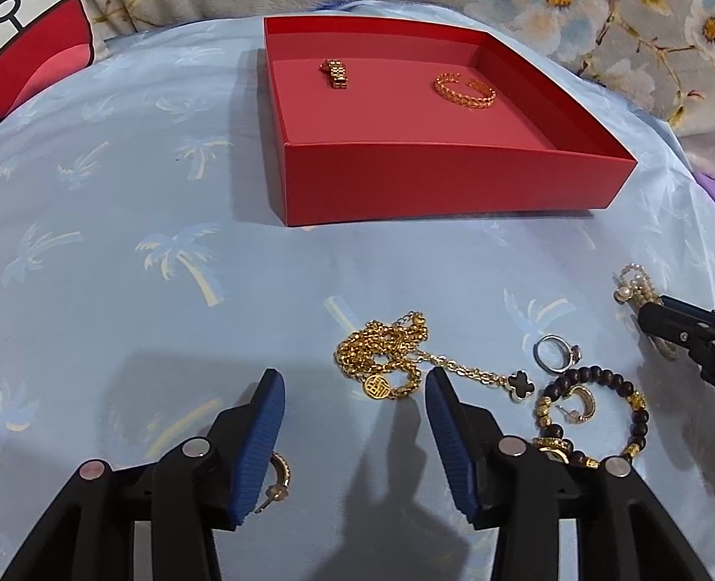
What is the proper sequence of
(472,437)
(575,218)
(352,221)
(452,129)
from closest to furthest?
(472,437) < (352,221) < (575,218) < (452,129)

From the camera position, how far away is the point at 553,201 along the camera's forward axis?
0.21 metres

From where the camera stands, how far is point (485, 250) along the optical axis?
0.20 m

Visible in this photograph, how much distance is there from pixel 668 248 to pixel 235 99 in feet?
1.34

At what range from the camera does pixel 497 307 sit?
0.17 metres

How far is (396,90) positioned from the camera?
289 mm

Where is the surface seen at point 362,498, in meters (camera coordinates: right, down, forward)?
(0.002, 0.068, 0.107)

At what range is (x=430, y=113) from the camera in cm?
27.3

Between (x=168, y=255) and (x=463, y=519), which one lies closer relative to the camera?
(x=463, y=519)

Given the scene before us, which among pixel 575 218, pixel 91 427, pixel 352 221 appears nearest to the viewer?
pixel 91 427

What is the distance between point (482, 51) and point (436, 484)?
0.41m

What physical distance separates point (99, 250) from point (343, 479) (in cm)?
15.1

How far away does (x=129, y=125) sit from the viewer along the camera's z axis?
0.22 m

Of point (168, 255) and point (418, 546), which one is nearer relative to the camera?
point (418, 546)

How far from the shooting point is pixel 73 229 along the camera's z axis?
6.02 inches

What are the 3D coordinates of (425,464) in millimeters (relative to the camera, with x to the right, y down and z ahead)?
(24, 61, 117)

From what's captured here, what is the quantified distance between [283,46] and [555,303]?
32.2 centimetres

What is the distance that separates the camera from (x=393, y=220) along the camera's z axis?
195mm

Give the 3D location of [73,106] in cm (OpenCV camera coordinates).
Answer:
(-25.3, -16.2, 22.4)

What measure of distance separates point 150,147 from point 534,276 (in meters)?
0.25

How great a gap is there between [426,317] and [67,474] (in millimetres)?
158

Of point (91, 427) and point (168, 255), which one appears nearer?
point (91, 427)

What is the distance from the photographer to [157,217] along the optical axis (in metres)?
0.17
